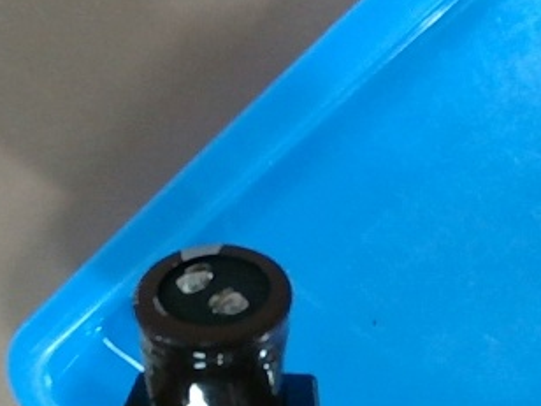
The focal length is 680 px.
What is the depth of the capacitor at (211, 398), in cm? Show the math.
Physical size: about 2.5 cm
Edges: (150, 398), (281, 398)
Apparent size = 281 - 150 = 131 px
Depth = focal length * physical size / apparent size = 680 * 2.5 / 131 = 13.0 cm
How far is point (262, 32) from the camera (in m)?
0.195
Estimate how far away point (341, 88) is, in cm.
16.7
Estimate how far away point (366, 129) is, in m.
0.202
